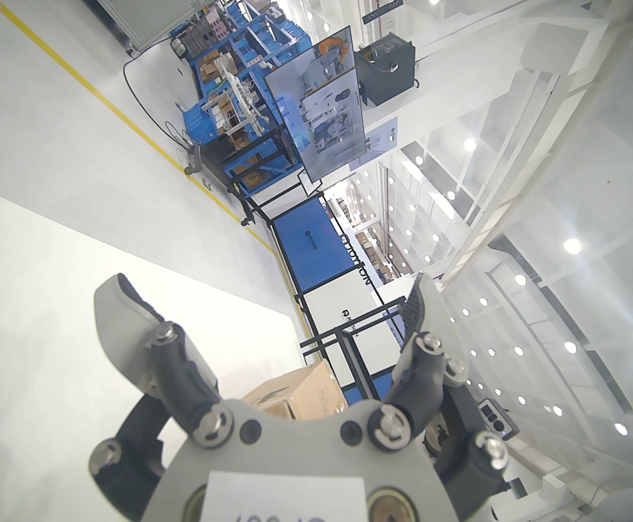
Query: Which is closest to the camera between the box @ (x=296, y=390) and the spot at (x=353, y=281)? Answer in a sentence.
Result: Looking at the box @ (x=296, y=390) and the spot at (x=353, y=281), the camera sits closer to the box @ (x=296, y=390).
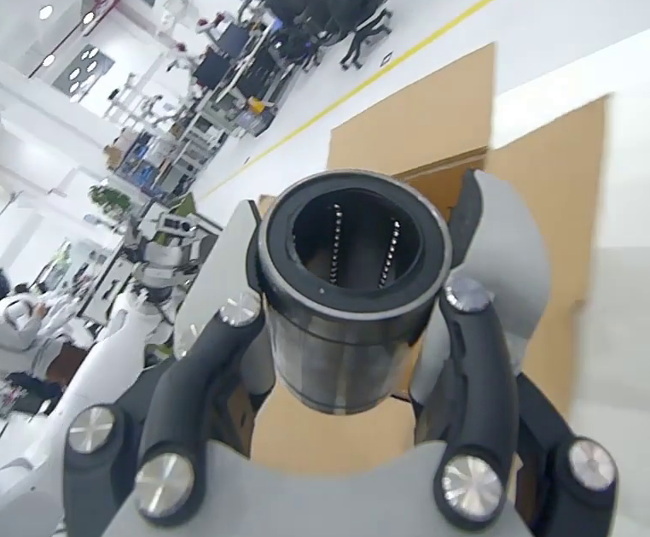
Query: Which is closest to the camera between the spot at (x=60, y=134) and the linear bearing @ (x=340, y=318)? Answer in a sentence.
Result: Looking at the spot at (x=60, y=134) and the linear bearing @ (x=340, y=318), the camera sits closer to the linear bearing @ (x=340, y=318).
